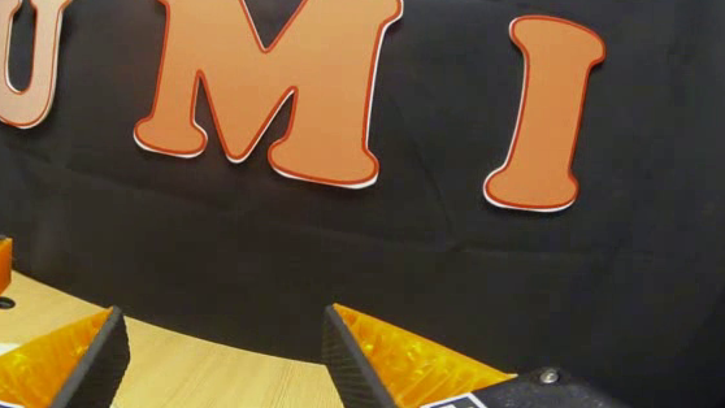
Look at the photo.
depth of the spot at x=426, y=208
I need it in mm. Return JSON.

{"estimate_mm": 578}

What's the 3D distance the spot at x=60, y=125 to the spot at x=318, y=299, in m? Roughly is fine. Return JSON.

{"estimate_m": 0.53}

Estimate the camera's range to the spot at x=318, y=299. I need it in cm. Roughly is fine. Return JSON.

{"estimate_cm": 62}

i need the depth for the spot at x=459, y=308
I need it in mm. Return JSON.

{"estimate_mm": 623}

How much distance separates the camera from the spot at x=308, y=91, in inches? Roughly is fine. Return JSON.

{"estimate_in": 21}

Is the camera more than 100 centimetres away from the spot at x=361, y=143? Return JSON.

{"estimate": false}

